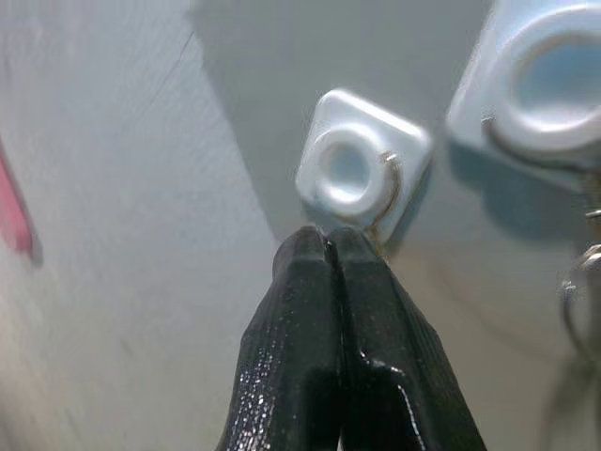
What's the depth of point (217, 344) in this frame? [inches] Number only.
8
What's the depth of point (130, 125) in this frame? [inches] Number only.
9
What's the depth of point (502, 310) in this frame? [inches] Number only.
4
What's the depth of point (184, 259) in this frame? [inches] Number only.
9
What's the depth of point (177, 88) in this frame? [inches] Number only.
7
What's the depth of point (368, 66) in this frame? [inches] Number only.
4
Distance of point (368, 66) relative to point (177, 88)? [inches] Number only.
4
